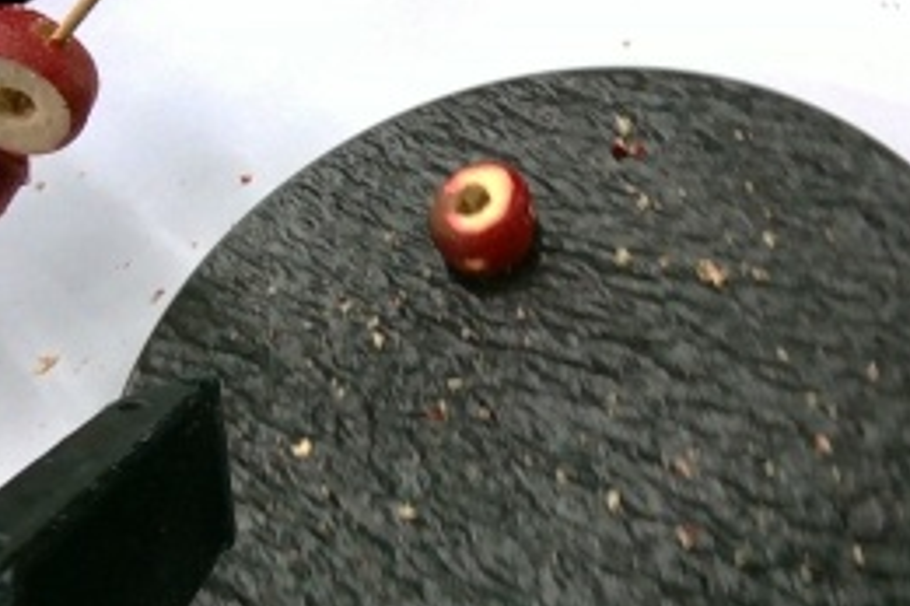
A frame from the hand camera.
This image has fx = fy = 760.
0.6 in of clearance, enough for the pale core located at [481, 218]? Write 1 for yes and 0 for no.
0
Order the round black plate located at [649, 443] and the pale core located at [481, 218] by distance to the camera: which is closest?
The round black plate.
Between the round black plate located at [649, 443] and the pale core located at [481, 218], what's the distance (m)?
0.071 m.
